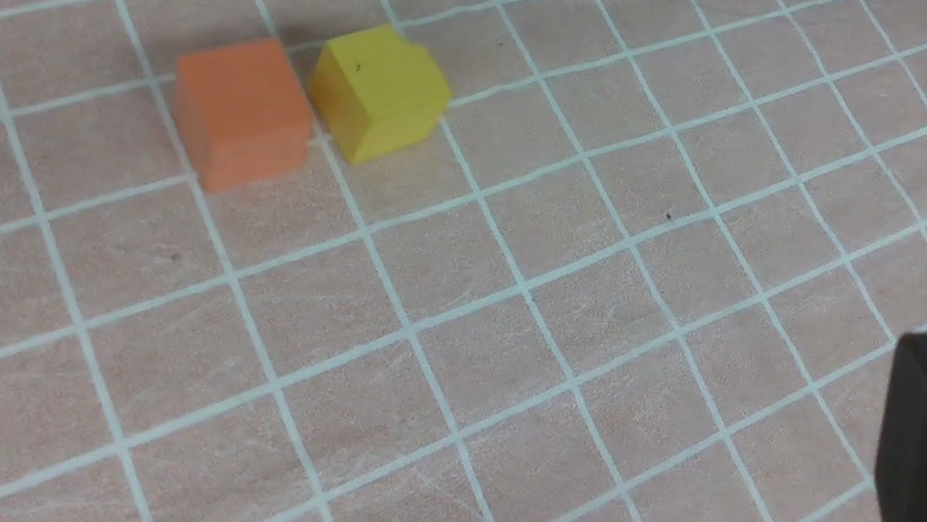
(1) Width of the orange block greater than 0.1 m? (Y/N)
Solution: N
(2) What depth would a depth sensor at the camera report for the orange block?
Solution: 0.348 m
